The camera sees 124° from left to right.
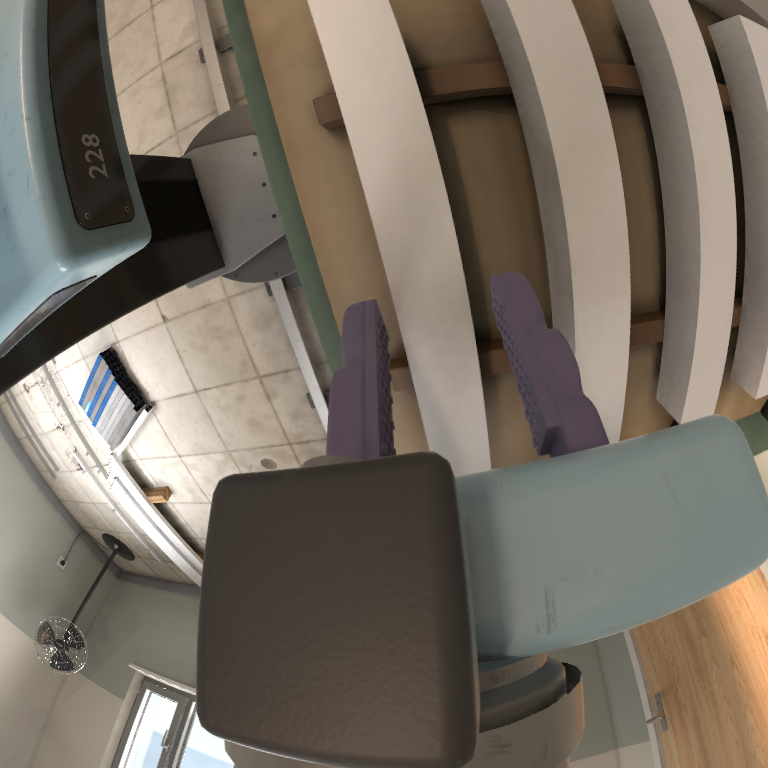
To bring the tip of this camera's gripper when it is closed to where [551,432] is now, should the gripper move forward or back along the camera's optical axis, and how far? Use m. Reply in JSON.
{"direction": "back", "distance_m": 0.044}

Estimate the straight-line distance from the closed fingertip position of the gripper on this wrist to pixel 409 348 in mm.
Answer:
16

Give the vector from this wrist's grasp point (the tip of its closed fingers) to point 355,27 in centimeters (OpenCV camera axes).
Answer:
(-0.9, -9.0, -4.5)

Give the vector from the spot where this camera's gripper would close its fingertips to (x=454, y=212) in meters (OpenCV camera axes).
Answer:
(0.029, -0.048, 0.017)

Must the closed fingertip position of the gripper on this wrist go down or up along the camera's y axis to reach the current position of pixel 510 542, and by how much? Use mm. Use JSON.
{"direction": "down", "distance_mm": 47}

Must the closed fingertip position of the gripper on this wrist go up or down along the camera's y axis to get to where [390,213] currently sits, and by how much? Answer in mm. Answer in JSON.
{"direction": "up", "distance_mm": 31}

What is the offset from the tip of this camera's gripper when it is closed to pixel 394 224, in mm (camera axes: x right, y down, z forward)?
(3, -28, -12)

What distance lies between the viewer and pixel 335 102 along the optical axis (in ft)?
0.343

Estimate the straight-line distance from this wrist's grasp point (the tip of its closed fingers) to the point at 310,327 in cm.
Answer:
101.7

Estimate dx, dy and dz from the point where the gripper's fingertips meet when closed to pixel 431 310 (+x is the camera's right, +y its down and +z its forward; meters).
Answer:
(0.016, -0.002, 0.001)

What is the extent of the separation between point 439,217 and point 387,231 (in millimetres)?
17

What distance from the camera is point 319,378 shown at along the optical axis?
1.161 metres

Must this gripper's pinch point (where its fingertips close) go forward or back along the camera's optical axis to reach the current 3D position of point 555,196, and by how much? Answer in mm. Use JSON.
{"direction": "back", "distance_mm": 17}

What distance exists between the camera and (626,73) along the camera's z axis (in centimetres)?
8.2

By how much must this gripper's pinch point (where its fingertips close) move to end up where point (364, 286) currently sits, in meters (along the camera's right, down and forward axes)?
(-0.009, -0.020, 0.036)

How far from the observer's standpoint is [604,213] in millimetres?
95

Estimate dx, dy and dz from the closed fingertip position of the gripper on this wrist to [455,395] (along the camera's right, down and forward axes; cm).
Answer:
(2.7, 2.7, 1.6)

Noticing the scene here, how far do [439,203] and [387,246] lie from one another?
0.022 meters

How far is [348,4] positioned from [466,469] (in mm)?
186

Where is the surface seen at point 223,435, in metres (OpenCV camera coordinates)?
(-0.655, 0.210, 1.344)
